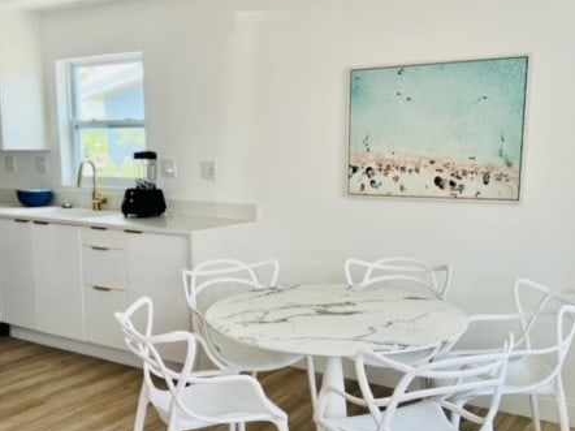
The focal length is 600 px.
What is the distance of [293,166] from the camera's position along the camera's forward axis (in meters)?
3.42

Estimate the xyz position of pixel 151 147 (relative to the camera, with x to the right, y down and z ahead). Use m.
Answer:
(-0.89, -0.44, 3.97)

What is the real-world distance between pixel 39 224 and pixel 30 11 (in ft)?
5.28

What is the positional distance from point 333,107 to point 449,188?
770 millimetres

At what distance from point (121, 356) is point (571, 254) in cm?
255

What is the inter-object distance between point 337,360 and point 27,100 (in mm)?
3323

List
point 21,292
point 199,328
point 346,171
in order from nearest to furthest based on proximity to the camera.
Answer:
point 199,328 < point 346,171 < point 21,292

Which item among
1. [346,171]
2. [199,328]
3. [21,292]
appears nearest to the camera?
[199,328]

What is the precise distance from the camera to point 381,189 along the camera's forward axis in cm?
313

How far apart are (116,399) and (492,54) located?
2.51m

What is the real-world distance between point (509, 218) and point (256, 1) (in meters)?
1.84

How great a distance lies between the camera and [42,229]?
374 centimetres

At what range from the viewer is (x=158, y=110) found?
3.91 meters

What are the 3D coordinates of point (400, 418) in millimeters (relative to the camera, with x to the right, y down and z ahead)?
(345, 622, 1813)

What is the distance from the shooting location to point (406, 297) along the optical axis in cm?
235

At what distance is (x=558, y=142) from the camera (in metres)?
2.69

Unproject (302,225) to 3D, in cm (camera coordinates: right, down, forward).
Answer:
(8, 6, 342)

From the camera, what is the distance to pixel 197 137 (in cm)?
376

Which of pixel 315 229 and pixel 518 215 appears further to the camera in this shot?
pixel 315 229

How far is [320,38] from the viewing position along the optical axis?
3282 mm

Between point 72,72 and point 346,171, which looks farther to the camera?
point 72,72

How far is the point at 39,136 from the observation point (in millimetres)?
4443
